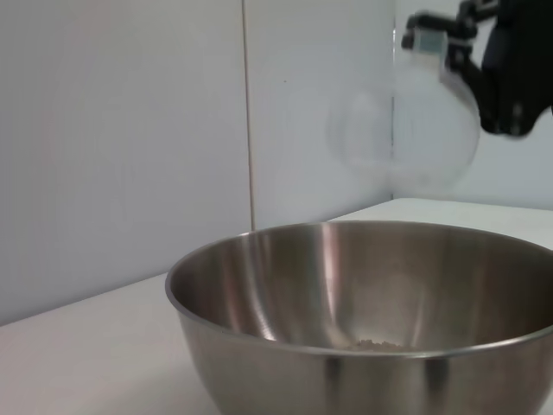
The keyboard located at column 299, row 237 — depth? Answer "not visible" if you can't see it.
not visible

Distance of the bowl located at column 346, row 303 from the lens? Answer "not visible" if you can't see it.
The range from the camera to the bowl located at column 346, row 303 is 37.9 cm.

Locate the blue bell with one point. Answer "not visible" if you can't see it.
not visible

